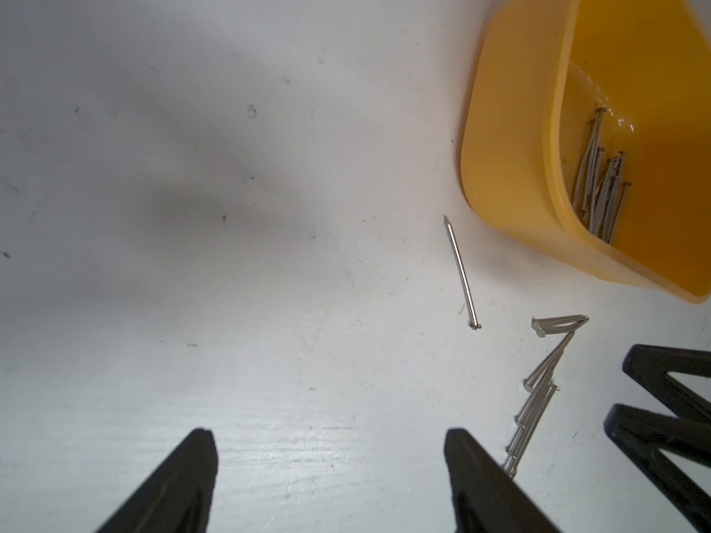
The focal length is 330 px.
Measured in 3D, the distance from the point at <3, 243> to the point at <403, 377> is 190 mm.
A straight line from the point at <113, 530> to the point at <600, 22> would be 312 mm long.
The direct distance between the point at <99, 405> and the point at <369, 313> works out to 126 mm.
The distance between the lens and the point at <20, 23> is 102 mm.
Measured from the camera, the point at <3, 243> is 104 mm away.
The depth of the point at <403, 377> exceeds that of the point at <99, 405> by 77 mm.
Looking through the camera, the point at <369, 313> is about 184 mm away.
